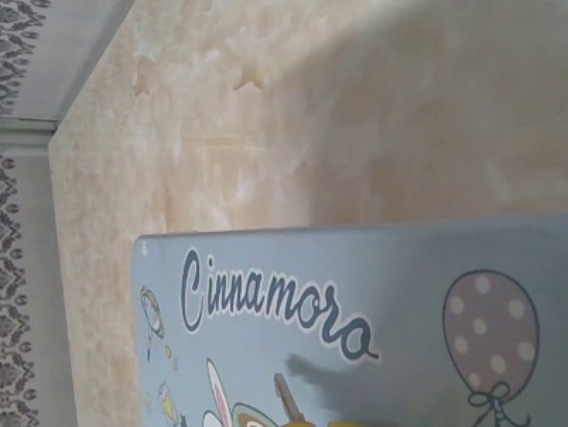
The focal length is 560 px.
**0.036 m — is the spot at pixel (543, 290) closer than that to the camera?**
no

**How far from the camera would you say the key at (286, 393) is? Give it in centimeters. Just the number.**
11.1

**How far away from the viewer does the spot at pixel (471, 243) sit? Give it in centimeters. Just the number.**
7.2

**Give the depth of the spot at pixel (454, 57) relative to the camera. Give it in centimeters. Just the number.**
16.7

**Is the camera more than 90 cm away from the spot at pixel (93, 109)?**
no

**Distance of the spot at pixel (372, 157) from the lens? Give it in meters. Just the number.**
0.199

